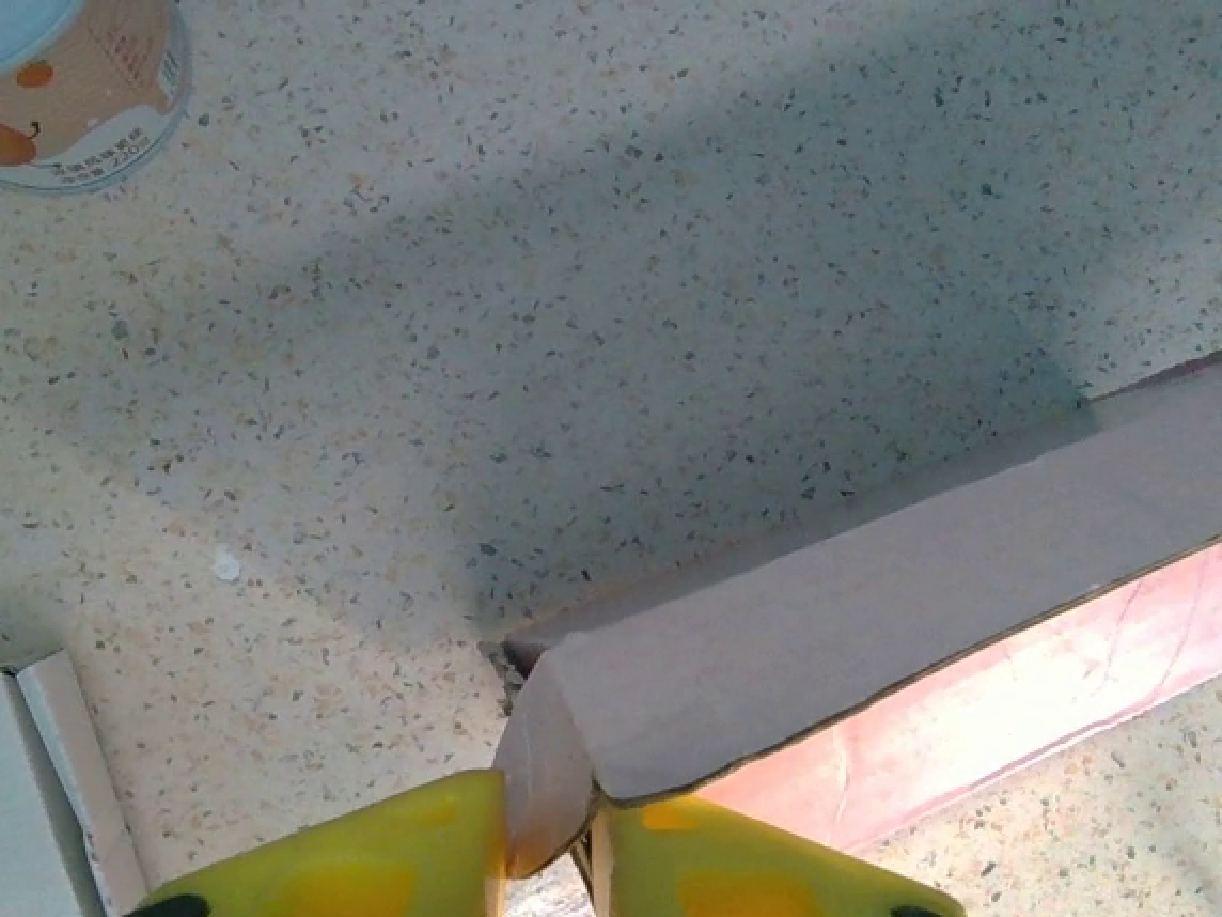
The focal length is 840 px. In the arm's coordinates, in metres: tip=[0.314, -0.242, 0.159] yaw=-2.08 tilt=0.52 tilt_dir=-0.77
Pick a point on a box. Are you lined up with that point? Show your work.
Box: at (872, 661)
Going straight down, the gripper lands at: (478, 645)
Offset right in the image ≈ 0.030 m
Offset up in the image ≈ 0.019 m
Image right, in the arm's axes = (cos(yaw), sin(yaw)) = (cos(-2.08), sin(-2.08)) = (-0.487, -0.873)
Image up, in the arm's axes = (-sin(yaw), cos(yaw)) = (0.873, -0.487)
Move = offset right × image right + offset up × image up = 0.030 × (-0.487, -0.873) + 0.019 × (0.873, -0.487) = (0.002, -0.035) m
Target = tip + move = (0.314, -0.242) + (0.002, -0.035) = (0.316, -0.277) m
Length of the move = √(0.002² + (-0.035)²) = 0.035 m
Lined up (within 0.02 m)? 0.035 ≥ 0.02, so no
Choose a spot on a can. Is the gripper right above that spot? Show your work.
Can: at (48, 95)
Going straight down, the gripper lands at: (478, 645)
Offset right in the image ≈ -0.099 m
Offset up in the image ≈ 0.129 m
Image right, in the arm's axes = (cos(yaw), sin(yaw)) = (cos(-2.08), sin(-2.08)) = (-0.487, -0.873)
Image up, in the arm's axes = (-sin(yaw), cos(yaw)) = (0.873, -0.487)
Move = offset right × image right + offset up × image up = -0.099 × (-0.487, -0.873) + 0.129 × (0.873, -0.487) = (0.161, 0.024) m
Target = tip + move = (0.314, -0.242) + (0.161, 0.024) = (0.475, -0.218) m
Length of the move = √(0.161² + 0.024²) = 0.163 m
Lined up (within 0.02 m)? 0.163 ≥ 0.02, so no
